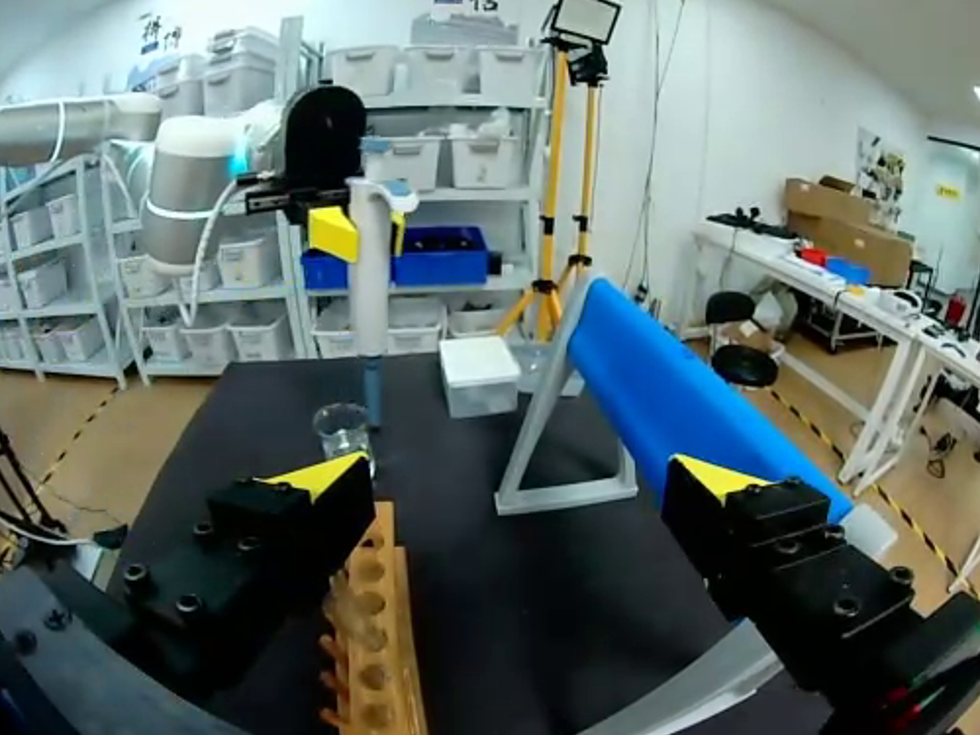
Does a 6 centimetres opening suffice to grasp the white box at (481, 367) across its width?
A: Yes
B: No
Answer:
B: No
